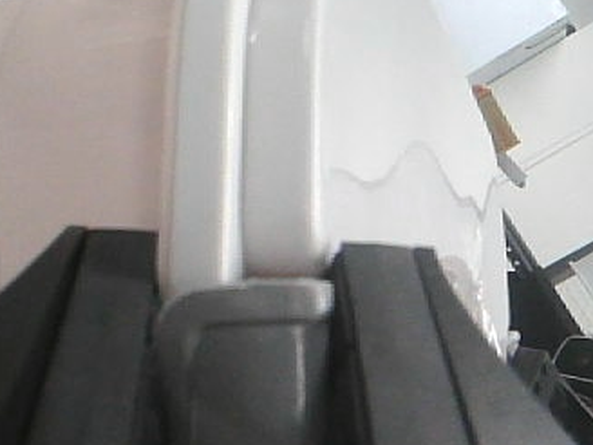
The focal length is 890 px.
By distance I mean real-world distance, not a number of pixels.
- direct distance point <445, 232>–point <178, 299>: 97 millimetres.
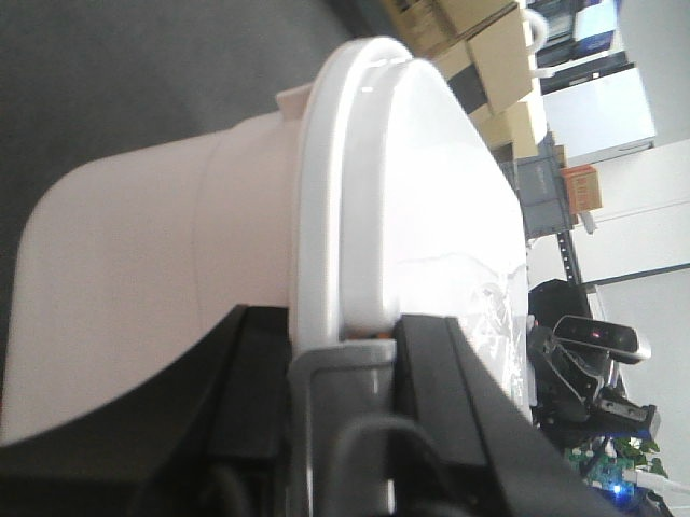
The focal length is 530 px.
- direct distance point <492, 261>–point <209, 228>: 137 millimetres.
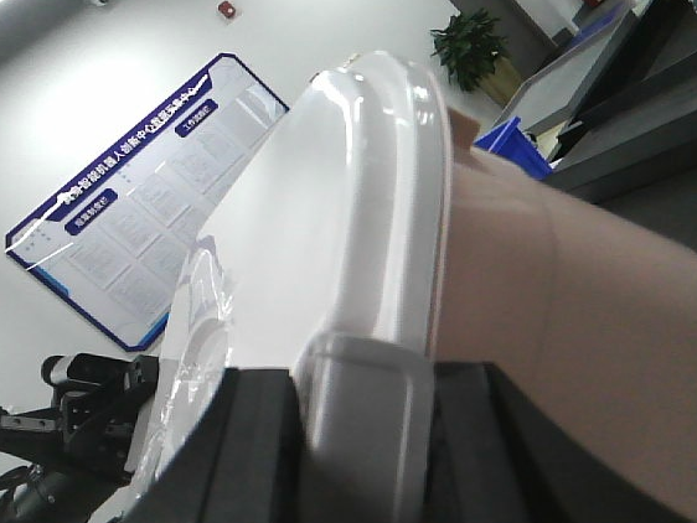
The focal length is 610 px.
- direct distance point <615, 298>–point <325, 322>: 73 millimetres.
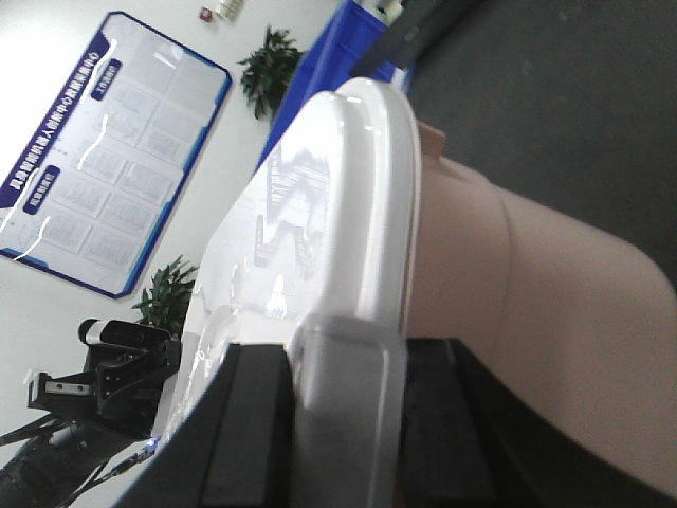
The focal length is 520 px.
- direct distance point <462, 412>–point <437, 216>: 54 millimetres.
